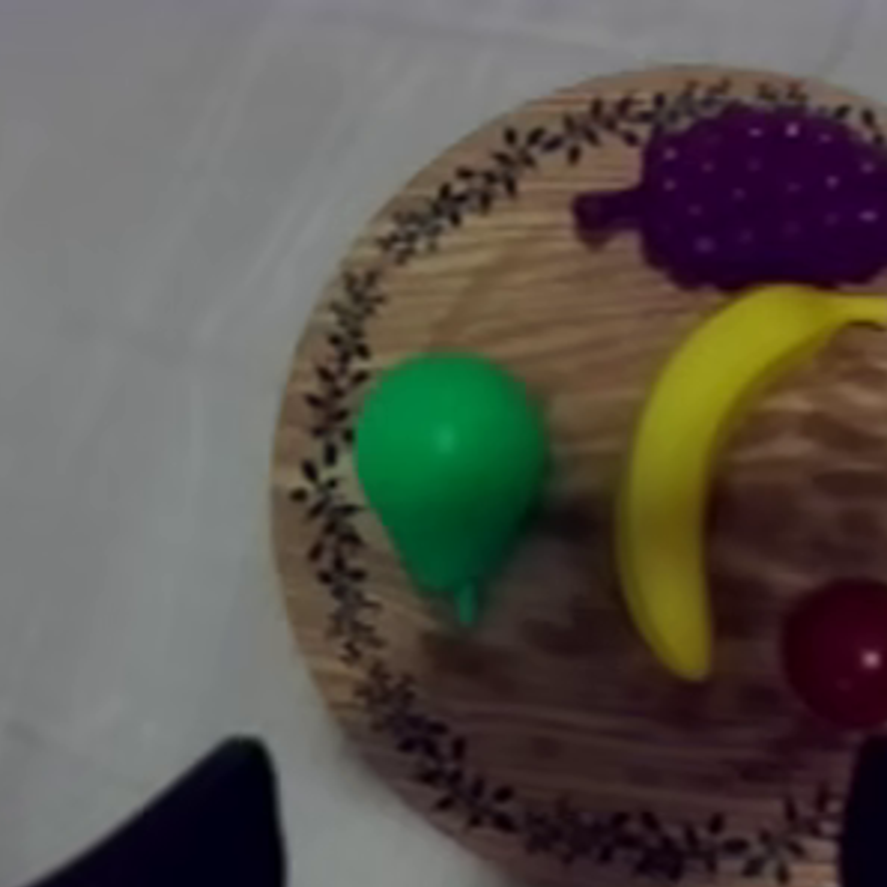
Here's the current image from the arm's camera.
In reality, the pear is 6.4 centimetres wide.
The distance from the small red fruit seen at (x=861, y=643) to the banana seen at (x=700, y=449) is 8.0 centimetres.
